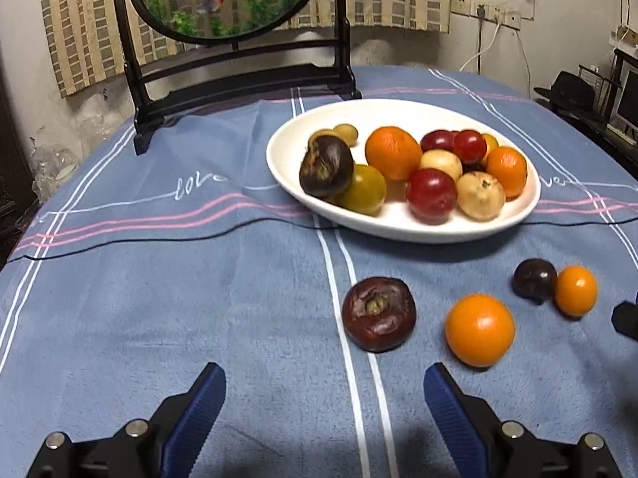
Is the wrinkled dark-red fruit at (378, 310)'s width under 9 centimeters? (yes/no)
yes

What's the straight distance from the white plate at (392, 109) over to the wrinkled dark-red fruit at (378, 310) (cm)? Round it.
29 centimeters

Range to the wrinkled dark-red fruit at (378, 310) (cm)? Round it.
17 centimeters

